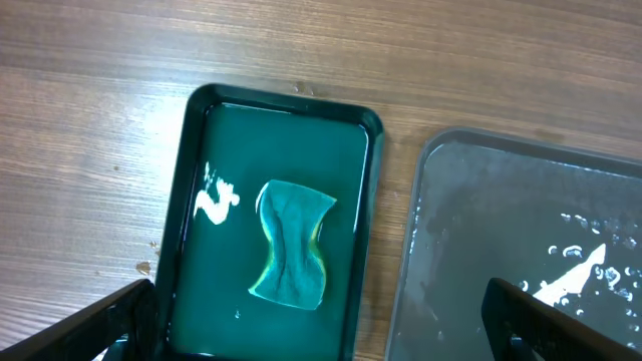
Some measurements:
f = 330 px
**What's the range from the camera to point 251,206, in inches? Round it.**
13 inches.

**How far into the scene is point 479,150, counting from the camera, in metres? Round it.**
0.35 metres.

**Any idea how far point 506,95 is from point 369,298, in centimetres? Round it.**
27 centimetres.

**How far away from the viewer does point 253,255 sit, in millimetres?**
331 millimetres.

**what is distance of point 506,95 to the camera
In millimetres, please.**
358 millimetres.

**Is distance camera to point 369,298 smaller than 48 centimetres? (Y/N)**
Y.

